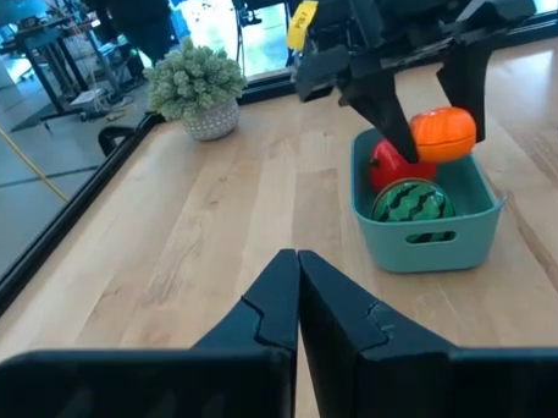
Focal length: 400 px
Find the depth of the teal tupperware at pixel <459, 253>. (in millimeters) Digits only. 286
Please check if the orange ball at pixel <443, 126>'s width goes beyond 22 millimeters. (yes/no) Yes.
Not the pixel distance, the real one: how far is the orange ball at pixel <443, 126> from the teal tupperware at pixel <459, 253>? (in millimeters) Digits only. 94
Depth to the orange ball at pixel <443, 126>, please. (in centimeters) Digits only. 29.0
